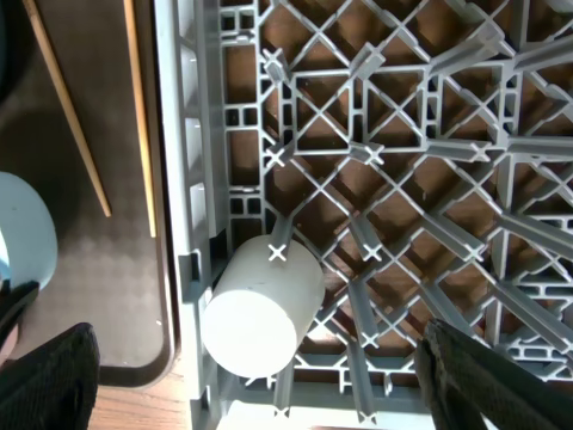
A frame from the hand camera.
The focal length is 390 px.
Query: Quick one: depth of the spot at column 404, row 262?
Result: ~31.2 cm
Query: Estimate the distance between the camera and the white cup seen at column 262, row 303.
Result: ~22.5 cm
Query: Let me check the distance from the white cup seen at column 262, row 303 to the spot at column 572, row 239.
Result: ~18.0 cm
